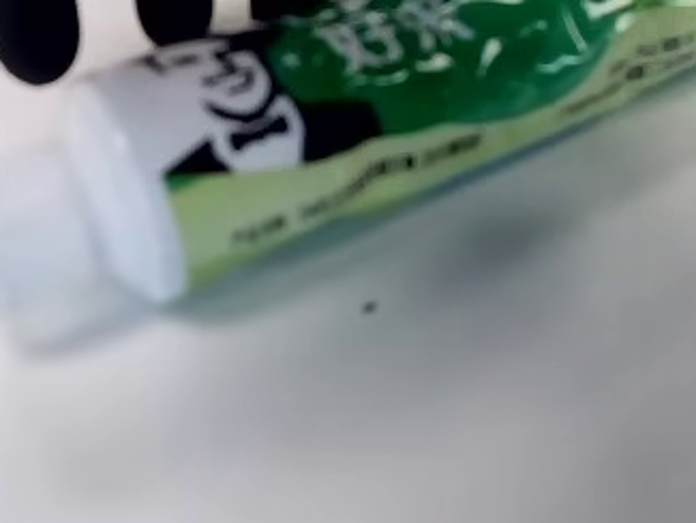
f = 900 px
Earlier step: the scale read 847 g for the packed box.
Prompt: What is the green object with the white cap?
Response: It looks like a tube of toothpaste.

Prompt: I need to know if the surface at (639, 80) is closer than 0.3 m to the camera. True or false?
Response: True.

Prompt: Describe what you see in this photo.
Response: A green toothpaste tube with a white cap and a black-and-white face printed on it lies on a plain, pale surface. Dark rounded shapes show at the top left edge, and there is a small dark speck on the surface. The picture is rather blurry.

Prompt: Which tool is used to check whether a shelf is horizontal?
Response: A spirit level.

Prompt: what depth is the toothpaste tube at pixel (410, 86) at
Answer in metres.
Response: 0.112 m.

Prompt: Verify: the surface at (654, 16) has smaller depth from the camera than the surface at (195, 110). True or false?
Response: False.

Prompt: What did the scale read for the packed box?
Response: The scale read 847 g.

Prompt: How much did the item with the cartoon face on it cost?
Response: I can't tell its price from the photo.

